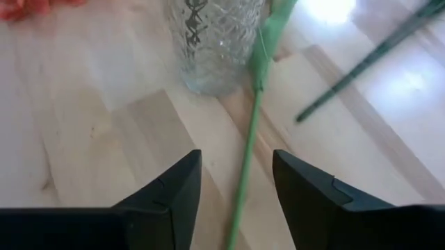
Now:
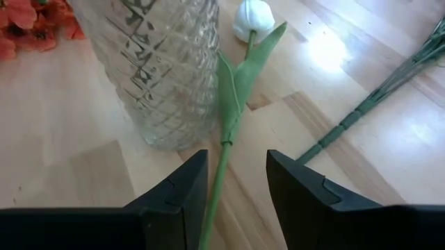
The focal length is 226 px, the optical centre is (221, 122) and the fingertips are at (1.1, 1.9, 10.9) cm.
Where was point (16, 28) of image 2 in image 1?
out of view
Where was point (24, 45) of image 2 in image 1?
[56, 0]
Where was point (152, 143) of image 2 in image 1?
[194, 90]
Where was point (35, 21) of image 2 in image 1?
out of view
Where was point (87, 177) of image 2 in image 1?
[145, 120]
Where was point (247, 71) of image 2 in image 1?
[273, 26]
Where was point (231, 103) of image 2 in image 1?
[260, 56]
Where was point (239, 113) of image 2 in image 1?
[268, 64]
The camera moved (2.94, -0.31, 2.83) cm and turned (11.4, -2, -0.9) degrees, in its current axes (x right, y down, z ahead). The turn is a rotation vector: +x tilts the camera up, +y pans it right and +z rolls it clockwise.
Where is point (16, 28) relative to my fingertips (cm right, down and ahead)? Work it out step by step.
Match in image 1: out of view, so can't triangulate
Depth by eye ≈ 18.1 cm
Right of the camera ≈ -16.6 cm
Down from the camera ≈ -7.6 cm
From the fingertips = (right, down, depth) − fingertips = (-16.6, -7.6, 18.1) − (1.1, 1.9, 10.9) = (-17.7, -9.5, 7.2) cm
Would the fingertips close on that exact spot? no
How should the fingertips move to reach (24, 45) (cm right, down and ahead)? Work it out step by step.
Match in image 1: (56, 0)
Lens distortion: small
With the camera's turn undone = (56, 0) rotated by (-11.4, 2, 0.9) degrees = (82, 53)
Disparity in x = 82 − 24 = 58 px
Pixels from centre = 82 − 221 = -139 px
Depth = (focal length × move right − pixels from centre × move ahead) / disparity = (226 × 2.94 − (-139) × 2.83) / 58 = (664.44 − (-393.37)) / 58 = 1057.81 / 58 = 18.2 cm
Right of the camera ≈ -16.1 cm
Down from the camera ≈ -6.3 cm
From the fingertips = (right, down, depth) − fingertips = (-16.1, -6.3, 18.2) − (1.1, 1.9, 10.9) = (-17.2, -8.2, 7.3) cm
Would the fingertips close on that exact spot? no
